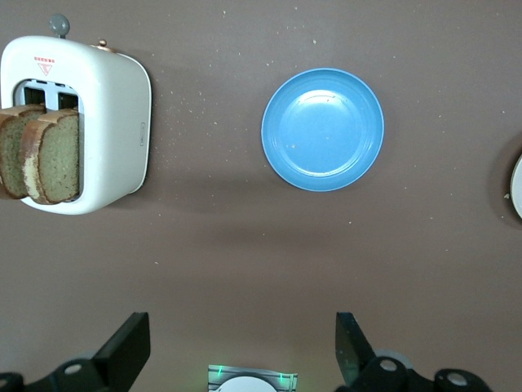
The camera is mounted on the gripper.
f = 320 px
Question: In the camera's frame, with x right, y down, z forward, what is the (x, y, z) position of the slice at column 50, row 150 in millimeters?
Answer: (-236, -54, 346)

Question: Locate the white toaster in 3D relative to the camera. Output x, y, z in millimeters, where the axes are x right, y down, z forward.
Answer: (-239, -150, 371)

